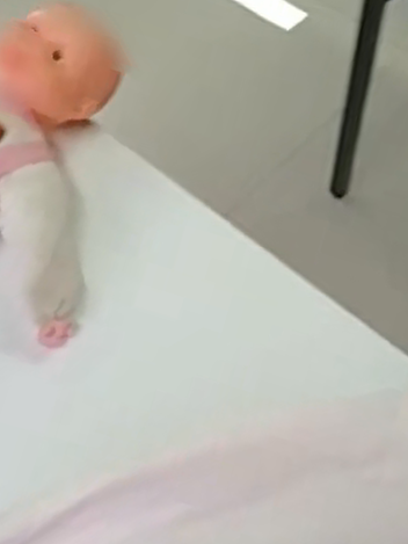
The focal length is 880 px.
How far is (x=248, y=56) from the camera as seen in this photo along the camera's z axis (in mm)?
2736

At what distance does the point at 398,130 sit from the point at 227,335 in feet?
3.820

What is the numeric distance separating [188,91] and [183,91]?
15 millimetres

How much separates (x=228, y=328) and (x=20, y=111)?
28.5 centimetres

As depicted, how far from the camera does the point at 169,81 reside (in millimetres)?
2747

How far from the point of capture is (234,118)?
9.190 ft

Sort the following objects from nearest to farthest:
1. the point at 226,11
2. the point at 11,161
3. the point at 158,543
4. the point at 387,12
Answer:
1. the point at 158,543
2. the point at 11,161
3. the point at 387,12
4. the point at 226,11

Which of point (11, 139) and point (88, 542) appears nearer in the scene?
point (88, 542)

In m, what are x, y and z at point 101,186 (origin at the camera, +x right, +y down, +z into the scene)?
(-0.099, -0.083, 0.846)

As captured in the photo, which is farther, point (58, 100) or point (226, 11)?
point (226, 11)

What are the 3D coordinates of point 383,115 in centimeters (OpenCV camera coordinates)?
(36.6, -31.9, 176.6)

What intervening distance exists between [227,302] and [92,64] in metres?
0.264

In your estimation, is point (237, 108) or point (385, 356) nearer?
point (385, 356)

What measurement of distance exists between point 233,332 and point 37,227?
0.204 m

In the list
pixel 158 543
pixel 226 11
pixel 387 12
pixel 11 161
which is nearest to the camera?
pixel 158 543

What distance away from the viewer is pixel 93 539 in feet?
2.238

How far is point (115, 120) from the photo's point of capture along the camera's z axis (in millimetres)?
2713

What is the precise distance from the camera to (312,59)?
2743 mm

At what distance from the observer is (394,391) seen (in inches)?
28.07

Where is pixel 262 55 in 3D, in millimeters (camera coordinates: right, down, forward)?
(187, -692, 2742)

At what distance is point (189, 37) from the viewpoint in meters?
2.704

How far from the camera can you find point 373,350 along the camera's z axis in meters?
0.723

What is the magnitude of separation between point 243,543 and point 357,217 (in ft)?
3.863
